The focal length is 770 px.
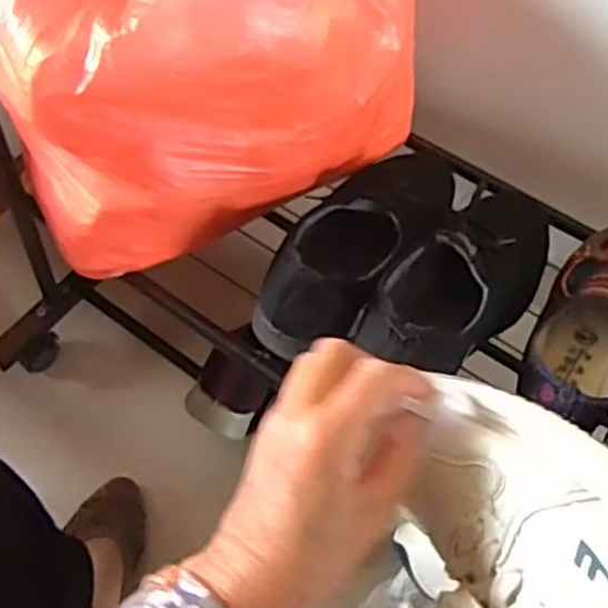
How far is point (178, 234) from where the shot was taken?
0.628 meters

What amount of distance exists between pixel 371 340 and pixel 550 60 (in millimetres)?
419

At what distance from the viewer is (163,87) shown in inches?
19.26

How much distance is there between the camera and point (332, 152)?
60.2 centimetres

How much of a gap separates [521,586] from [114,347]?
26.33 inches

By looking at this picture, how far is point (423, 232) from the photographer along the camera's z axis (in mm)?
630

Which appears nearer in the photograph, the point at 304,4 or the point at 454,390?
the point at 454,390

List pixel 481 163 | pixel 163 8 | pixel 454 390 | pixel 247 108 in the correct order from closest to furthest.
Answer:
1. pixel 454 390
2. pixel 163 8
3. pixel 247 108
4. pixel 481 163

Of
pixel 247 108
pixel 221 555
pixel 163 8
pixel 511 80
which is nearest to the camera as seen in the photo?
pixel 221 555

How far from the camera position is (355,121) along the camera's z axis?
1.919 feet

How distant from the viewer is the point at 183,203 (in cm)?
58.0

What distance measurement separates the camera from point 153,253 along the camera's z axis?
2.106ft

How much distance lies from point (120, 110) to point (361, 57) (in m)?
0.190

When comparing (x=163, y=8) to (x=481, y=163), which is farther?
(x=481, y=163)

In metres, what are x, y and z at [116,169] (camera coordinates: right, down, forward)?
(-0.134, -0.097, 0.540)

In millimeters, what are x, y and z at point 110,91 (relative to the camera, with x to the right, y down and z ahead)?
(-125, -138, 482)

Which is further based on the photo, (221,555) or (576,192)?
(576,192)

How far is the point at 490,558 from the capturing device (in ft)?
1.209

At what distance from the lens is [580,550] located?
1.142 feet

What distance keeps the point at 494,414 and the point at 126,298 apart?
62.6cm

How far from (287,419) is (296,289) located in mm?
254

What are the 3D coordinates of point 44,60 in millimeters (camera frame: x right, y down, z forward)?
(-165, -155, 471)

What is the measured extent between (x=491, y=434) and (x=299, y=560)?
11.2 cm
